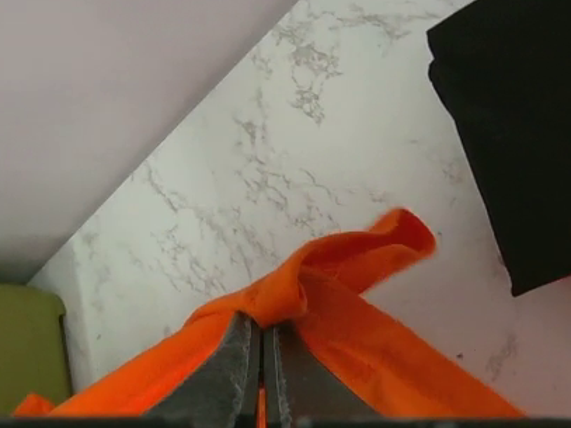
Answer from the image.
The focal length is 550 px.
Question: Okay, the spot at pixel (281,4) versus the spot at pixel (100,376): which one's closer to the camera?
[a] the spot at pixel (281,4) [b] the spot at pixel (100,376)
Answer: a

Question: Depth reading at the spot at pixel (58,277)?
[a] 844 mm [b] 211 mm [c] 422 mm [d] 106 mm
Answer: a

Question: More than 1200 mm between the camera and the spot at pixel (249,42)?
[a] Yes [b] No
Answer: b

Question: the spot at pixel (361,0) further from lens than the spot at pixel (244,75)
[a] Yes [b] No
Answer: b

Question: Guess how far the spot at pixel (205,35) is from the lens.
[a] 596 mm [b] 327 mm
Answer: a

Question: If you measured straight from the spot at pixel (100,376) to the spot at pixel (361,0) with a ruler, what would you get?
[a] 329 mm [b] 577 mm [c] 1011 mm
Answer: b

